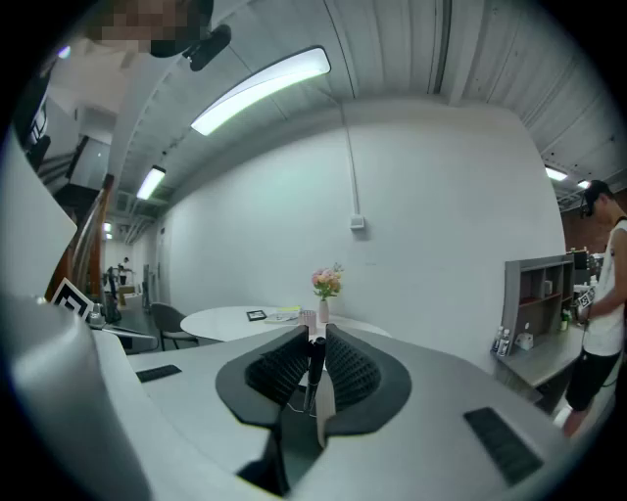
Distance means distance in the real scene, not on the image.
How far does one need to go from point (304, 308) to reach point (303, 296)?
0.088m

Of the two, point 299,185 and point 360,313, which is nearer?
point 360,313

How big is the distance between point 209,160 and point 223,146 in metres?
0.445

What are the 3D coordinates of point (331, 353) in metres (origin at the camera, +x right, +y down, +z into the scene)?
(0.012, 0.073, 0.094)

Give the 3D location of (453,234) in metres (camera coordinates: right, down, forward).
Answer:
(0.825, -0.104, 0.696)

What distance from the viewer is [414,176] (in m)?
0.803

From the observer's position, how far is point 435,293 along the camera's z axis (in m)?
0.715

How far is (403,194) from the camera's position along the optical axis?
0.831 m

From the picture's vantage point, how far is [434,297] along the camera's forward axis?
714 millimetres

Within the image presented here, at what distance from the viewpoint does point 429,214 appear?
0.760m

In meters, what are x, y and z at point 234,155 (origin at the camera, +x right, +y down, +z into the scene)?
(-1.062, -1.275, 1.611)

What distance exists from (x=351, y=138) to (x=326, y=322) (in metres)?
1.341

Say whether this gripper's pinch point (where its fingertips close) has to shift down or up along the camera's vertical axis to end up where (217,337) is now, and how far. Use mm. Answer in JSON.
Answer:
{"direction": "down", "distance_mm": 361}

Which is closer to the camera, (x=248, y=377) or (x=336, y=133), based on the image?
(x=248, y=377)

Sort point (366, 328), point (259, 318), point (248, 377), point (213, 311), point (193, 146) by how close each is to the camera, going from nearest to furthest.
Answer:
point (248, 377)
point (366, 328)
point (259, 318)
point (213, 311)
point (193, 146)

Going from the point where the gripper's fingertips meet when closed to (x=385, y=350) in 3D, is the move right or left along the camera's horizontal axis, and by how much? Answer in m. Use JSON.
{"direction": "right", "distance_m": 0.043}

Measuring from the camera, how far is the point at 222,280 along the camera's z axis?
1.466m

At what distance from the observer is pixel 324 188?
1053mm

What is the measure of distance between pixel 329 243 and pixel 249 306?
82.3 cm

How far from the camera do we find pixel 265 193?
50.85 inches

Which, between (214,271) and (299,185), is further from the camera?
(214,271)

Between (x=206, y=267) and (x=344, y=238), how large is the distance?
1.744 m

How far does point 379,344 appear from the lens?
0.231 ft

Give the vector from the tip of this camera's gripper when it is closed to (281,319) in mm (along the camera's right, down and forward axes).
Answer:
(-191, 348, 711)

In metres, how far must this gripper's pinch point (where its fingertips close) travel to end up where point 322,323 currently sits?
0.766

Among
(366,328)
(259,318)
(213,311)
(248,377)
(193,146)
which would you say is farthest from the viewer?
(193,146)

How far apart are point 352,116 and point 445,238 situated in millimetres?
1221
